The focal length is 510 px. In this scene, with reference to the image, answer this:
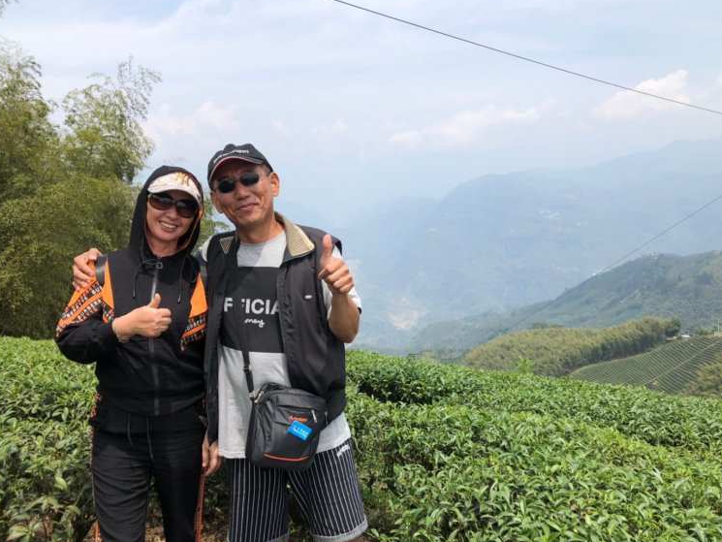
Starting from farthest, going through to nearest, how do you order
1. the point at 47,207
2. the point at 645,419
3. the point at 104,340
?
the point at 47,207
the point at 645,419
the point at 104,340

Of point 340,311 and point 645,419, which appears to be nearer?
point 340,311

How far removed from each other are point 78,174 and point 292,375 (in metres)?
14.3

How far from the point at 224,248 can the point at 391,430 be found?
1.64 meters

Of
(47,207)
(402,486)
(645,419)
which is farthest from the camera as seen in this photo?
(47,207)

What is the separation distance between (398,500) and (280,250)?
1.45 metres

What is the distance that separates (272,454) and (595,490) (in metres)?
1.47

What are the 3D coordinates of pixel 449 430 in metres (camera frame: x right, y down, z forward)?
(0.55, 1.00, 3.20)

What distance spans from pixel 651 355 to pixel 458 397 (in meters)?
67.4

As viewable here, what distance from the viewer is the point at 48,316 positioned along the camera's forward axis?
13.3 meters

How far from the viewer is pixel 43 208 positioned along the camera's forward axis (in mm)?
11723

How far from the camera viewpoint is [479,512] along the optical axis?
2276mm

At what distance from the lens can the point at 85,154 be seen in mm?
15471

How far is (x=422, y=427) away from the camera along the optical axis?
333 cm

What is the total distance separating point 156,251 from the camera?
7.24 ft

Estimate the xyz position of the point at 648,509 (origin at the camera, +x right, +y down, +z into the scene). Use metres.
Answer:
(1.24, 1.02, 2.19)

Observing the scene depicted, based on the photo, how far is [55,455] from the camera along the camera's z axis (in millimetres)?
2487

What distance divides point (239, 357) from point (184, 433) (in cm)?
40

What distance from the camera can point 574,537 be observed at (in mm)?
1962

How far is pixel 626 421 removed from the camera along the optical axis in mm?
5340

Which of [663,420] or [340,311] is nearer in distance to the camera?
[340,311]

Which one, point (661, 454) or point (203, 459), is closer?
point (203, 459)

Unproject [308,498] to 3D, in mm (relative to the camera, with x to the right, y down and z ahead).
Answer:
(-217, 946, 2123)
